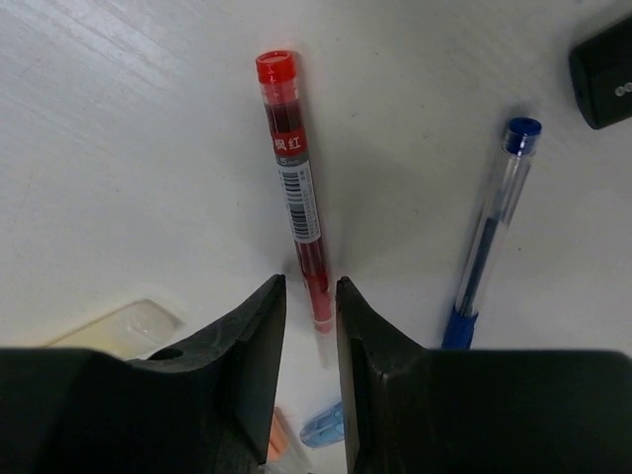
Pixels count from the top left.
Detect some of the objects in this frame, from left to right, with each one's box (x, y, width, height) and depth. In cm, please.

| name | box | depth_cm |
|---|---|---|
| blue plastic object | [300, 402, 45, 46] | 23.2 |
| blue plastic object | [441, 307, 37, 43] | 16.7 |
| blue pen | [442, 118, 100, 231] | 10.8 |
| blue plastic object | [505, 118, 37, 38] | 10.5 |
| black box | [570, 17, 62, 112] | 9.2 |

